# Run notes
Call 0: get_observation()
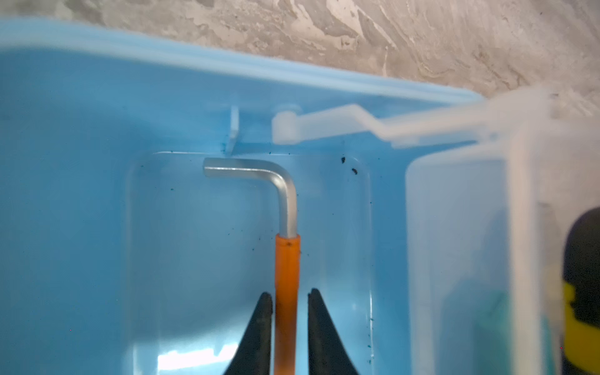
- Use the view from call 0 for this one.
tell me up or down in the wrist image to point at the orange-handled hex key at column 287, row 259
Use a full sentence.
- To face the orange-handled hex key at column 287, row 259 head-on, the arm should shift in its camera frame up.
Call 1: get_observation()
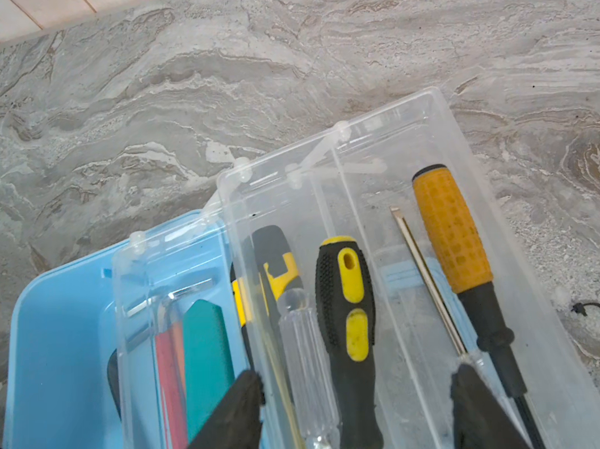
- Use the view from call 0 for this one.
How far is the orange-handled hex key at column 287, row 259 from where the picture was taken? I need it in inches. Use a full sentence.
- Seen from the camera, the orange-handled hex key at column 287, row 259 lies at a depth of 3.4 in.
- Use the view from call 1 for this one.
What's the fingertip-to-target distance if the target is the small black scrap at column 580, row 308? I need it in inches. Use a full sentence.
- Measured at the fingertips, my distance to the small black scrap at column 580, row 308 is 9.2 in.
